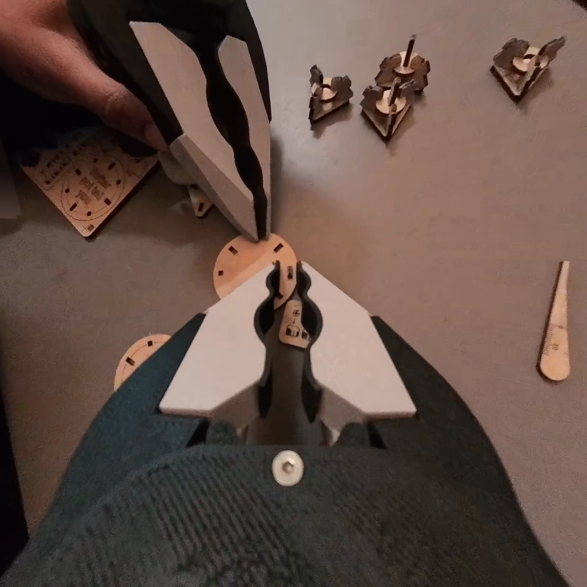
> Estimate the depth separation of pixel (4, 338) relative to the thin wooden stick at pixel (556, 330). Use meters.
0.047
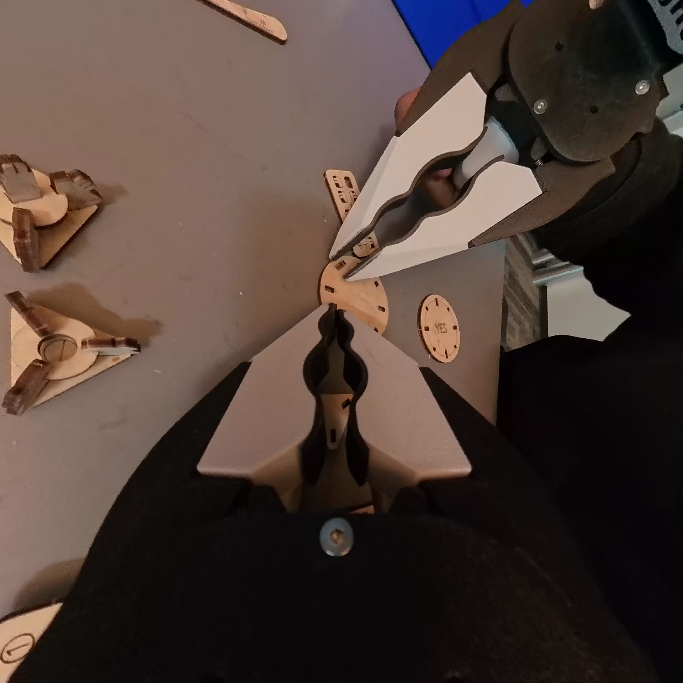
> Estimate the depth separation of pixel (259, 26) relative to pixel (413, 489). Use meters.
0.091
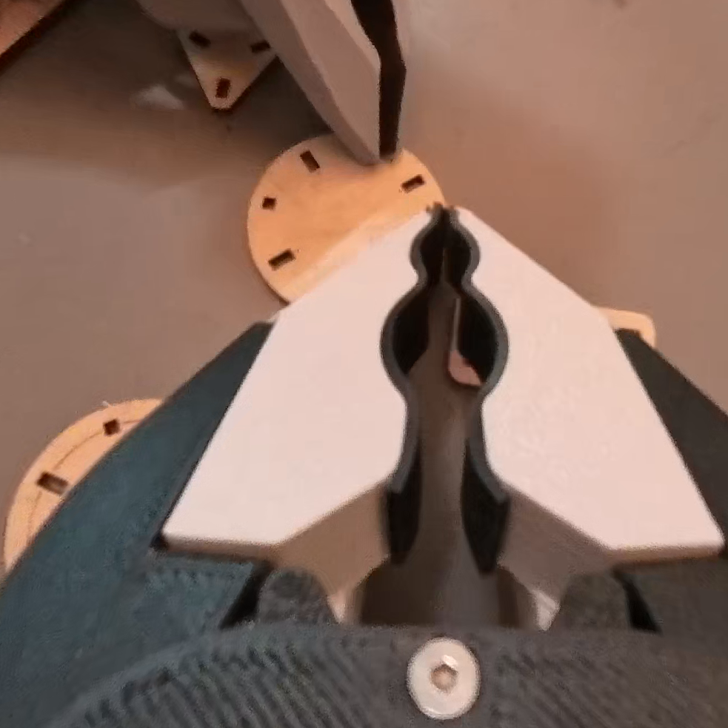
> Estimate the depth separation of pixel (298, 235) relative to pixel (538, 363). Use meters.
0.071
